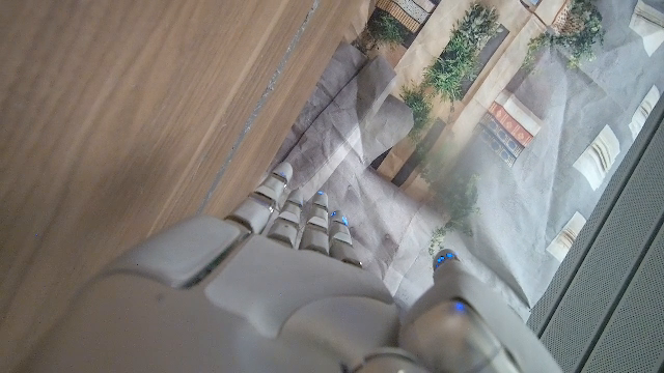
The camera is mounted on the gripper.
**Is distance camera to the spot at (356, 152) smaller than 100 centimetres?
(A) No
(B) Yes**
B

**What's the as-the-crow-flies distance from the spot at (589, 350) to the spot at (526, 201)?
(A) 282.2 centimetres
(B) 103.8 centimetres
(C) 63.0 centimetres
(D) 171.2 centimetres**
B

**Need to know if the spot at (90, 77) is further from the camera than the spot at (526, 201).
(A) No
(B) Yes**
A

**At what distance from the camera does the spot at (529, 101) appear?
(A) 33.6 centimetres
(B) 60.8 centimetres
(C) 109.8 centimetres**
B

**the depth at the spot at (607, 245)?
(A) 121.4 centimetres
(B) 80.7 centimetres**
A

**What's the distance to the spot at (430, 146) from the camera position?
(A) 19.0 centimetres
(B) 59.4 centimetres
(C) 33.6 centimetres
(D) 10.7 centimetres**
B

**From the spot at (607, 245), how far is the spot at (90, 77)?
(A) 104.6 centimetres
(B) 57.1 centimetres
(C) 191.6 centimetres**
C

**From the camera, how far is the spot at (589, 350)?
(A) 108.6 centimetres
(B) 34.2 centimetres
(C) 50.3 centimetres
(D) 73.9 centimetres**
A

